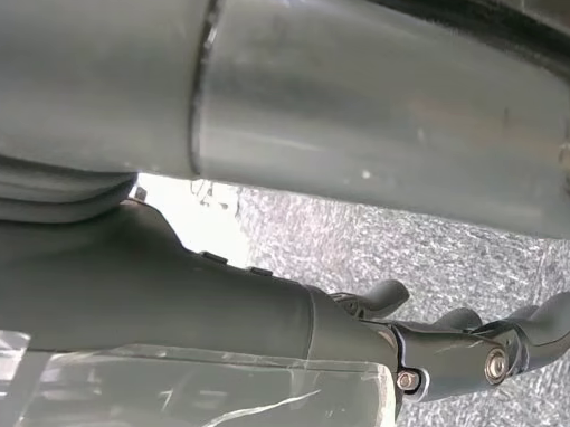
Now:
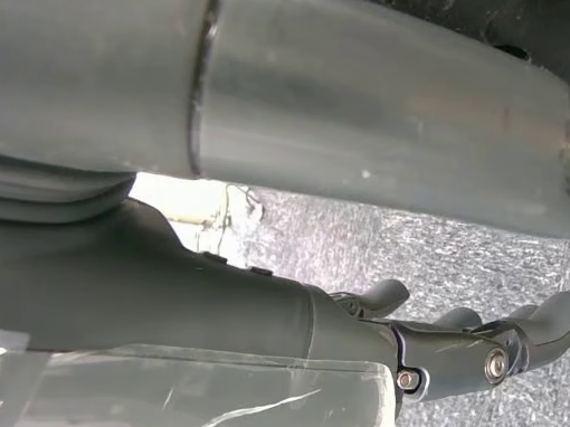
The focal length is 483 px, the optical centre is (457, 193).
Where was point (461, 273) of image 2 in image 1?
[448, 237]
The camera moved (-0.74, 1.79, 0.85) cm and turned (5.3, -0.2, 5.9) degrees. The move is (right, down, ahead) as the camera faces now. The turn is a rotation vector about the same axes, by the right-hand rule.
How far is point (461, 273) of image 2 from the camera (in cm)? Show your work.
Same point in image 1: (448, 237)
Lens distortion: small
Without the rotation = (448, 237) rotated by (-5.3, 0.2, -5.9) degrees = (457, 283)
Parallax in y = 283 - 273 = 10 px
Pixels from centre = 283 - 193 = 90 px
Depth = (focal length * move down - pixels from centre * move ahead) / parallax = (483 * 1.79 - 90 * 0.85) / 10 = (864.57 - 76.5) / 10 = 788.07 / 10 = 78.8 cm
